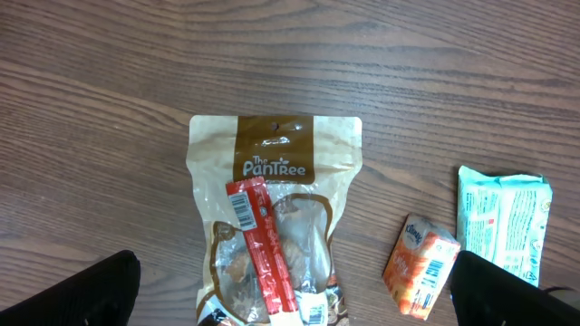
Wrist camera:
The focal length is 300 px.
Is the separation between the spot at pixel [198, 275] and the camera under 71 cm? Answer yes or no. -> Yes.
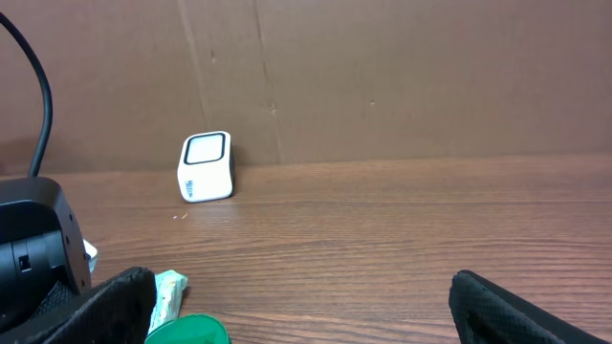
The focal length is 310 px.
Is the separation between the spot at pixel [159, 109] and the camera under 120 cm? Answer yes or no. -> Yes.
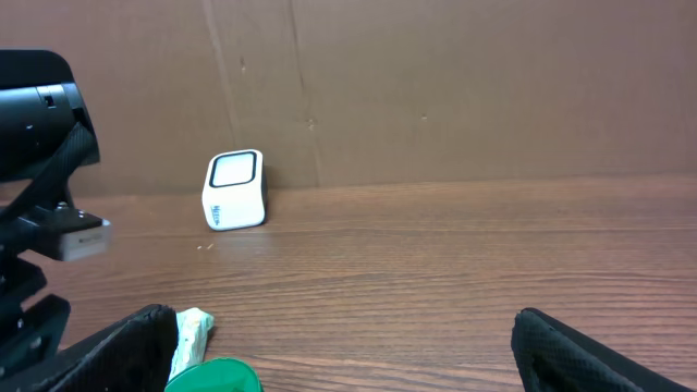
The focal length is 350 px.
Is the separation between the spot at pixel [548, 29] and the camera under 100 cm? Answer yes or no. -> Yes.
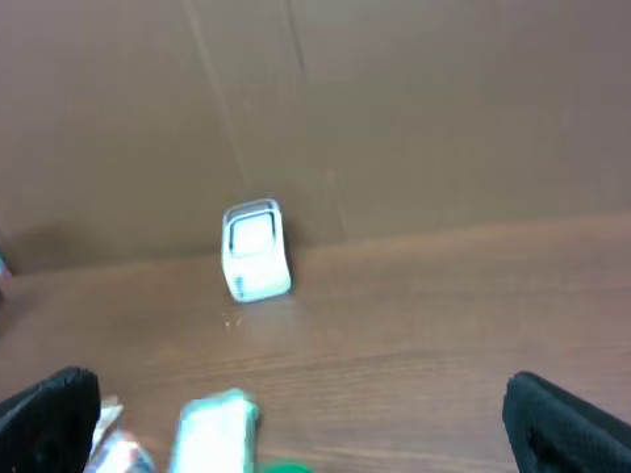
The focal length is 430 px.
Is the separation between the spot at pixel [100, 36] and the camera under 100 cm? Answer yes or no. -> Yes.
